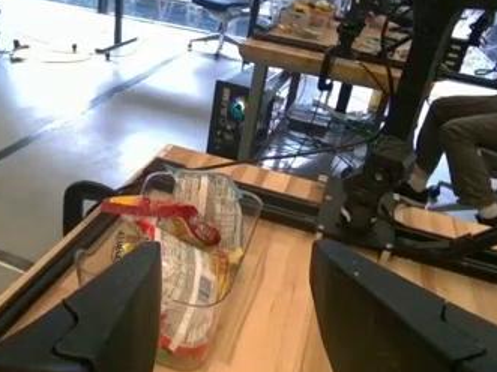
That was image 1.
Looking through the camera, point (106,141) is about 296 cm away.
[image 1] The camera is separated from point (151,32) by 515 cm.
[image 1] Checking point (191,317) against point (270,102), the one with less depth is point (191,317).
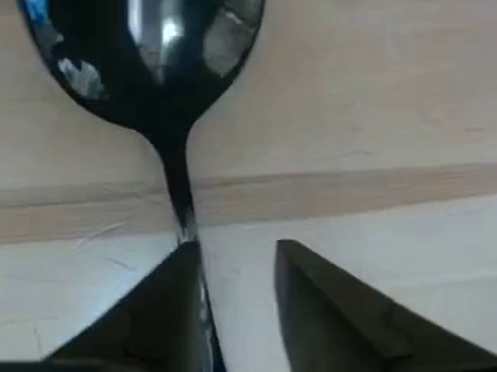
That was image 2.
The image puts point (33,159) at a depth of 11 cm.
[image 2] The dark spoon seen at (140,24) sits 9 cm from the camera.
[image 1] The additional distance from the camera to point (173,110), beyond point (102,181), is 102 cm.
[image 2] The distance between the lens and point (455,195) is 15 cm.
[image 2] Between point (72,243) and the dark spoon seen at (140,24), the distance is 6 cm.
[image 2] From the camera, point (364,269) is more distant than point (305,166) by 3 cm.
